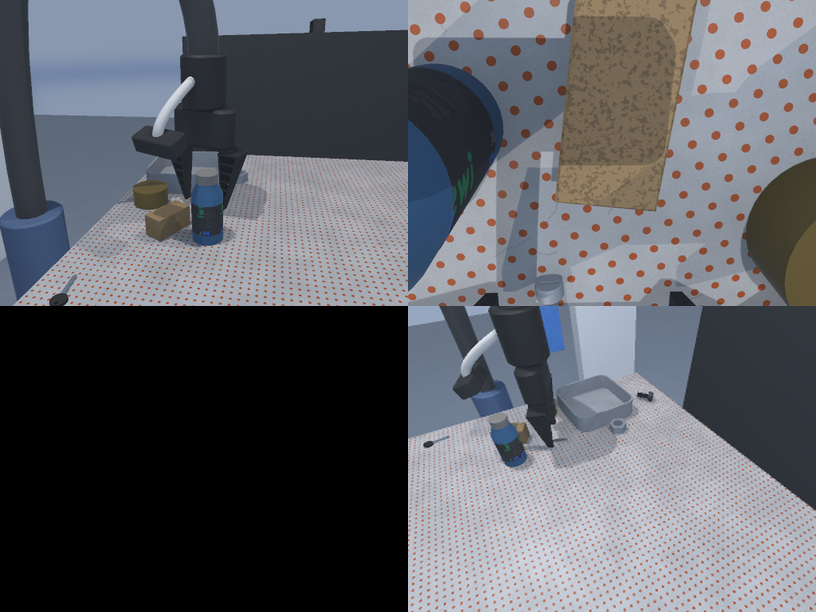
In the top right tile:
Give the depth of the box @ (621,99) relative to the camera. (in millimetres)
Roughly 97 mm.
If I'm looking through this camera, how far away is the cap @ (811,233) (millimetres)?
Roughly 121 mm.
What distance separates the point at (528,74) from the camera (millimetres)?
Roughly 125 mm.
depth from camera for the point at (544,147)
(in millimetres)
Roughly 133 mm.
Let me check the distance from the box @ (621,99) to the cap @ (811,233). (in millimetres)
Roughly 76 mm.
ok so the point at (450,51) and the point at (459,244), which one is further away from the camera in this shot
The point at (459,244).
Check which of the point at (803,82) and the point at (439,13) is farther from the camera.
The point at (803,82).
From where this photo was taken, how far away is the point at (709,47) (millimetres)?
Roughly 128 mm.
